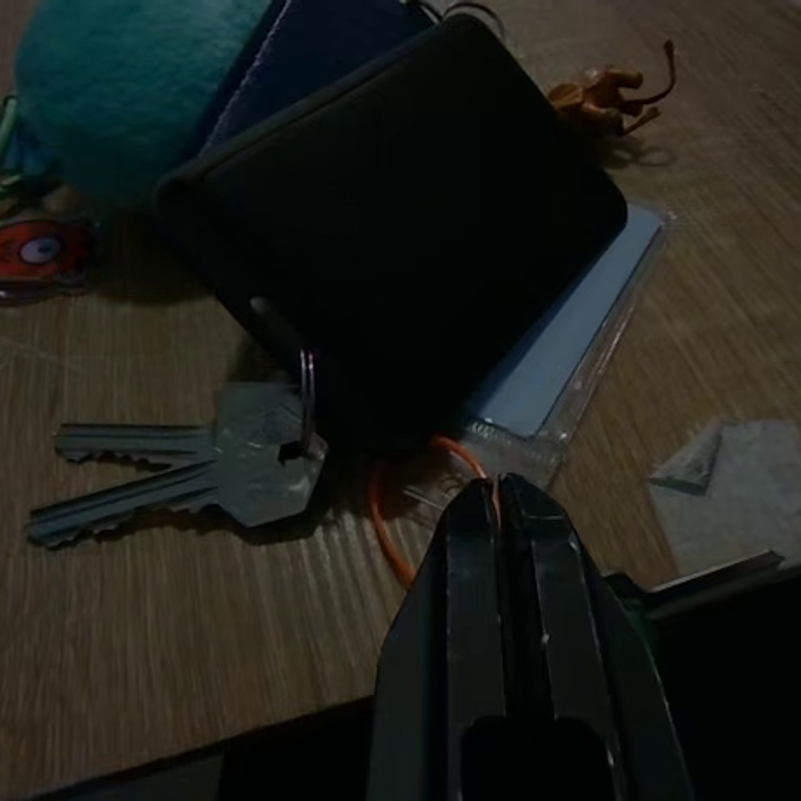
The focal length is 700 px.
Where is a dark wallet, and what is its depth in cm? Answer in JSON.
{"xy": [395, 226], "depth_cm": 14.8}
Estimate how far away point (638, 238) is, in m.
0.18
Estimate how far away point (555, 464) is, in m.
0.14
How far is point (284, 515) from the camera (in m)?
0.13
